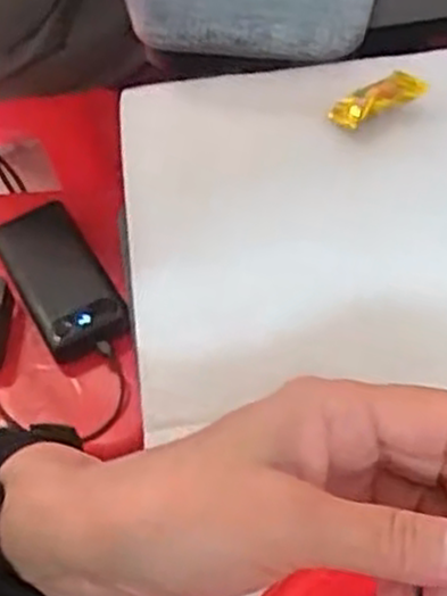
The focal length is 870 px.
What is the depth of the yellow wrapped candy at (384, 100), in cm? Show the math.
Endpoints: (331, 121), (418, 78)
True size ~ 5.1 cm
Size in the image = sqrt((418 - 331)**2 + (121 - 78)**2) = 97 px
Distance = focal length * true size / size in the image = 870 * 5.1 / 97 = 45.7 cm
